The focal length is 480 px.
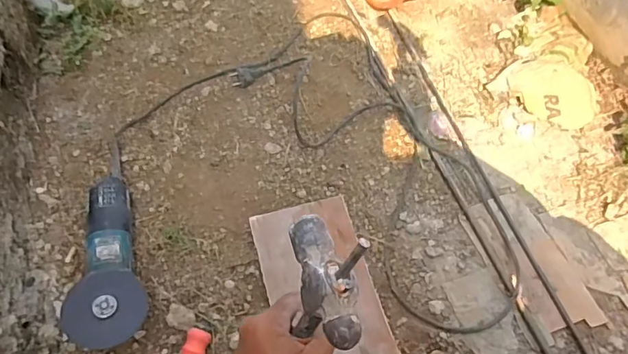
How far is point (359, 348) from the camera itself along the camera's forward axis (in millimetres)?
666

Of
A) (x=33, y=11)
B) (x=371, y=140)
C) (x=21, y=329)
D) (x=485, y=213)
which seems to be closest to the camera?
(x=21, y=329)

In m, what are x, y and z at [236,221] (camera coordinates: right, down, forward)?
(-0.126, 0.073, 0.789)

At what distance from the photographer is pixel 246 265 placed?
74.7 centimetres

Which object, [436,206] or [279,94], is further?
[279,94]

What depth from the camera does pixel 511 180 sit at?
32.25 inches

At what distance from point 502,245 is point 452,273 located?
0.309 feet

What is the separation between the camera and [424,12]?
1.04 meters

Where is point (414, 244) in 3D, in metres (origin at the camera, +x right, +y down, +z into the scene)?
(0.158, 0.106, 0.758)

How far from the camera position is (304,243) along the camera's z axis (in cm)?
39.5

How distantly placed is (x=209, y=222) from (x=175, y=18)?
0.48 m

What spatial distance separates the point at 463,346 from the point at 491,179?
0.29 meters

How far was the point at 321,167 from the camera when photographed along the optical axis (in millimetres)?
839

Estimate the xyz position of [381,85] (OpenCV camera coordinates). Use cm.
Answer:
(13.0, -17.6, 92.8)

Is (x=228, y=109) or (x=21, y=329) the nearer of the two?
(x=21, y=329)

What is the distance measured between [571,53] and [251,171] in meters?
0.67

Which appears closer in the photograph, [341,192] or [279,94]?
[341,192]

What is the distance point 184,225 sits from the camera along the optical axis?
2.569 feet

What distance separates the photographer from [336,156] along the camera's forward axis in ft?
2.79

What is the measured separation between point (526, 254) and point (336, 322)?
0.49m

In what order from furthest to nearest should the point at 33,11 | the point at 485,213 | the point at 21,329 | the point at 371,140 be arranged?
the point at 33,11 → the point at 371,140 → the point at 485,213 → the point at 21,329

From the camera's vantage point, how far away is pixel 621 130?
2.816 feet

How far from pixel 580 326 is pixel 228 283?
511mm
